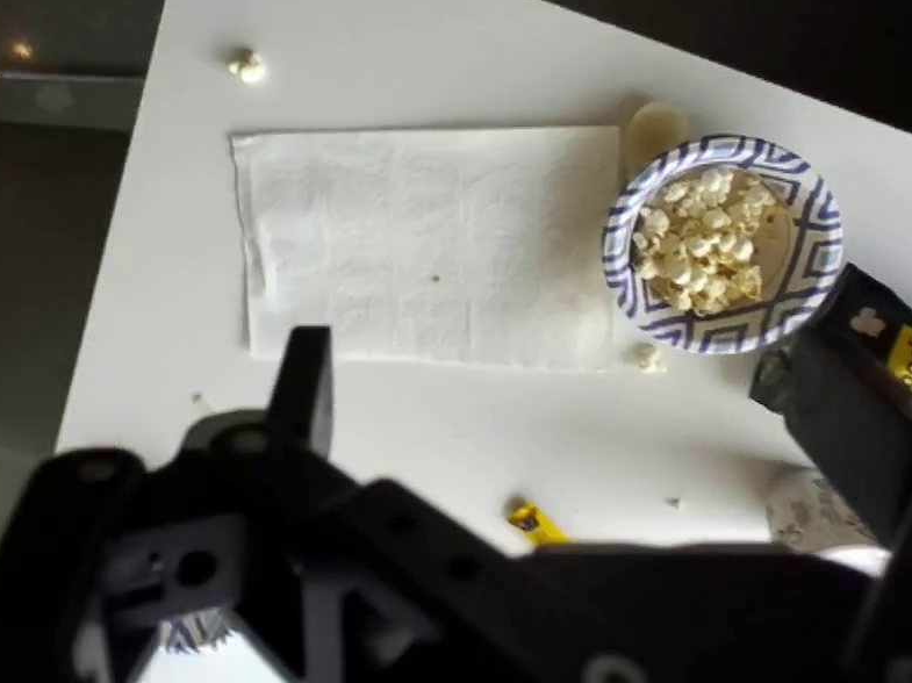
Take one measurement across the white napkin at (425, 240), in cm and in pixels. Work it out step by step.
Real size ≈ 17.6 cm
Opposite edges: (424, 131), (428, 361)
Apparent size = √((428 − 424)² + (361 − 131)²) = 230 px
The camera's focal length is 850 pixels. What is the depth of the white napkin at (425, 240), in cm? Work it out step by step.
Distance from the camera = focal length × real size ÷ apparent size = 850 × 17.6 ÷ 230 = 65.0 cm
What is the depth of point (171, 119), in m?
0.632
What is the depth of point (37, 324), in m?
1.066
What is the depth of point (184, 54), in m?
0.615
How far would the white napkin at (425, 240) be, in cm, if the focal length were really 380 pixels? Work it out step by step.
Distance from the camera = focal length × real size ÷ apparent size = 380 × 17.6 ÷ 230 = 29.1 cm
